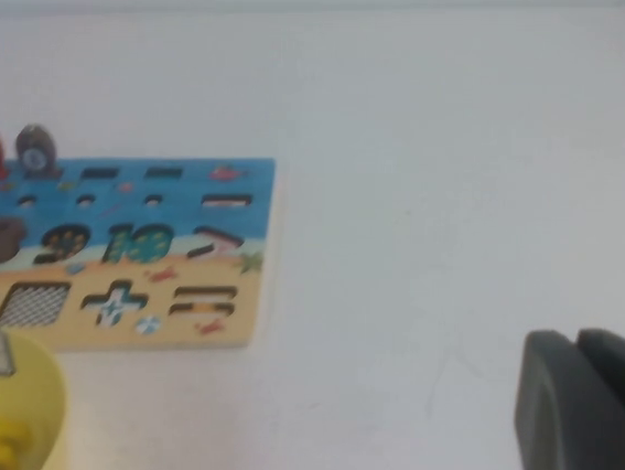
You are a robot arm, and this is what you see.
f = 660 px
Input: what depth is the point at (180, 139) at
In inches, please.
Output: approximately 19.1 inches
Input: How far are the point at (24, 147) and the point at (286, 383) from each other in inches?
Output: approximately 9.4 inches
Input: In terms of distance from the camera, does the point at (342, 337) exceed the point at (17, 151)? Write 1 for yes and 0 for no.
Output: 0
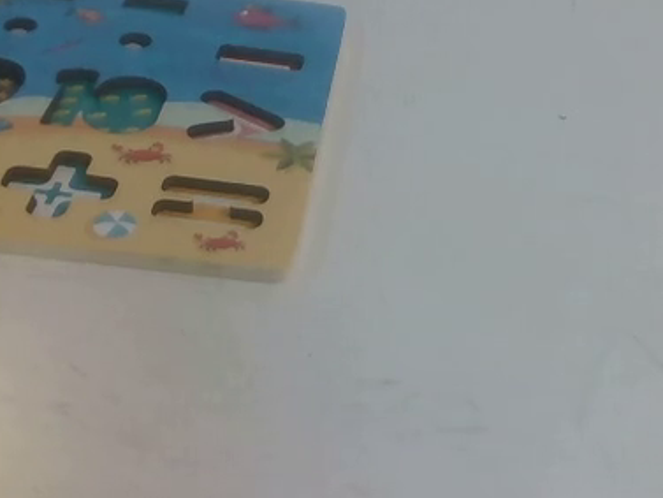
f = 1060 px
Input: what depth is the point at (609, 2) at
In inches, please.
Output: approximately 18.4 inches
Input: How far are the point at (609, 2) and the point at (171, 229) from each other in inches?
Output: approximately 9.7 inches
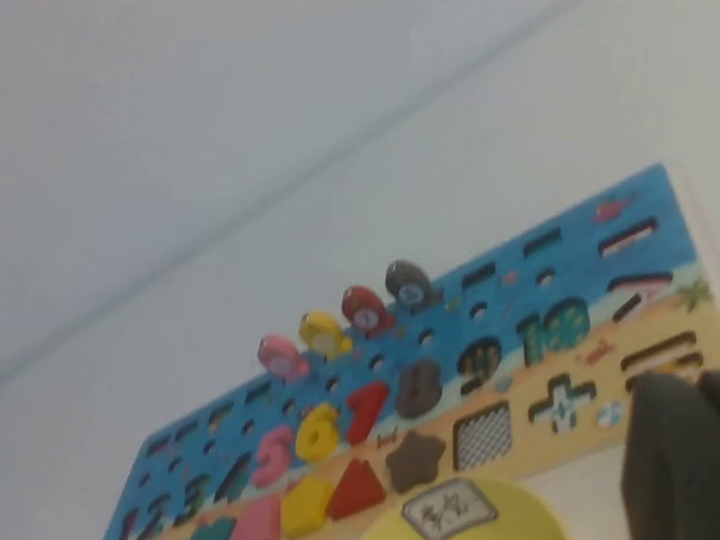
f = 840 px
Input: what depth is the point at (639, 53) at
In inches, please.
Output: approximately 21.5 inches
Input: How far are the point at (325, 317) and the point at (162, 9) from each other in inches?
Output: approximately 12.6 inches
